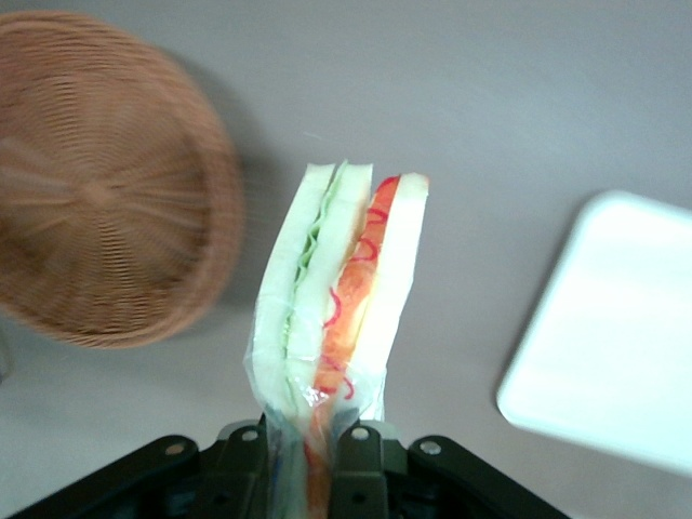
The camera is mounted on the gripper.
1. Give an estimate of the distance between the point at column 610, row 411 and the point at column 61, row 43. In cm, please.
64.1 cm
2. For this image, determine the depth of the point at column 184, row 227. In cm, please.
41.3 cm
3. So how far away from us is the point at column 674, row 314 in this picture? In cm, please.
42.3 cm
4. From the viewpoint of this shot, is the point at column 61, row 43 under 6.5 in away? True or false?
false
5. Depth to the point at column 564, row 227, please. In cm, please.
40.4 cm
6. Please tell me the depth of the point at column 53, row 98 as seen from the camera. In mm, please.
383 mm
